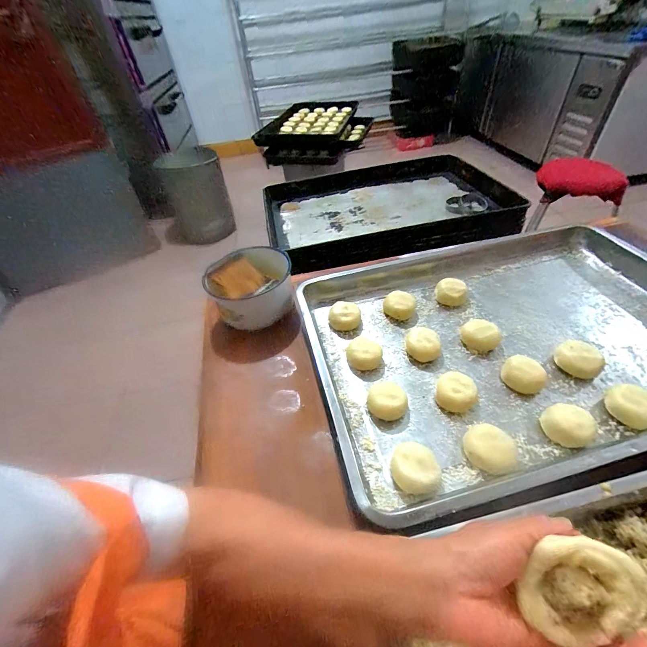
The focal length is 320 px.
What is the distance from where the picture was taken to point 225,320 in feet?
1.749

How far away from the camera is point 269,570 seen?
22.6 cm

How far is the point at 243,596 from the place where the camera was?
8.76 inches

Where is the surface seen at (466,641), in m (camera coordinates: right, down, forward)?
(0.085, 0.190, 0.190)

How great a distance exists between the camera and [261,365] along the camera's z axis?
0.503 meters

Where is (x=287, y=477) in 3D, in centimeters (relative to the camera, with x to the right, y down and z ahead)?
(-4.4, 18.5, 38.4)

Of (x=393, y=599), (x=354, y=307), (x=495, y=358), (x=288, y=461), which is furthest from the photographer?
(x=354, y=307)

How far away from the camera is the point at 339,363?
1.588 feet

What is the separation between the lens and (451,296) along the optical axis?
55.9 centimetres

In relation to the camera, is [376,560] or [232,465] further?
[232,465]

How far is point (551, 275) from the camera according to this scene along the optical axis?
0.577 meters

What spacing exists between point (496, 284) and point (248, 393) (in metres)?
0.462

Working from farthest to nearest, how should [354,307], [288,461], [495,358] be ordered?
[354,307] → [495,358] → [288,461]

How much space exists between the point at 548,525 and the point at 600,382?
1.029ft

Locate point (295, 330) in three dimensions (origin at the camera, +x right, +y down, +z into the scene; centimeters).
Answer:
(-4.7, 1.2, 53.3)

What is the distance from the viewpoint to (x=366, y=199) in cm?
93.4

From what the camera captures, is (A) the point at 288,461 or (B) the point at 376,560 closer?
(B) the point at 376,560

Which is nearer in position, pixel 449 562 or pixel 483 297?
pixel 449 562

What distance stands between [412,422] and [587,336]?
319mm

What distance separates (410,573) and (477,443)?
0.205m

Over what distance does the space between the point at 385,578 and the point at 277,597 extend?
0.248 feet

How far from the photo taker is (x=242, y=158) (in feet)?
7.320

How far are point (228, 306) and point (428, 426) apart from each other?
0.351 metres
